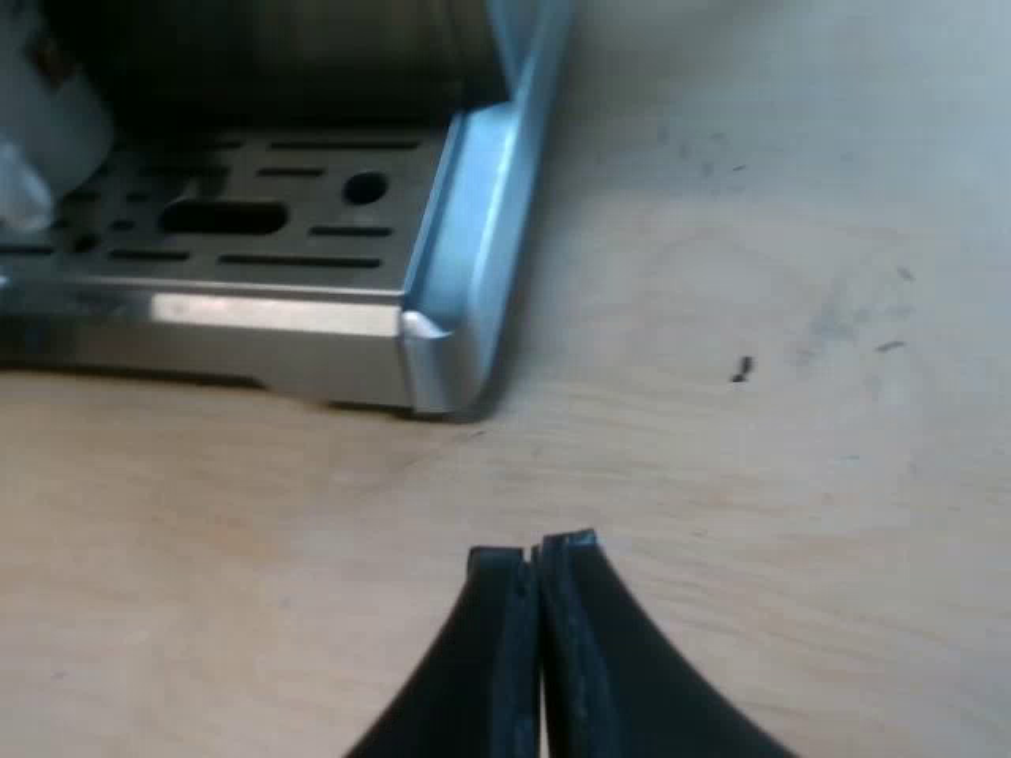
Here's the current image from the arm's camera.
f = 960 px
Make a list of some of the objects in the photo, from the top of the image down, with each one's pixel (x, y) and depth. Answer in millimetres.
1. white cup: [56, 131], 392 mm
2. silver espresso machine: [311, 199], 385 mm

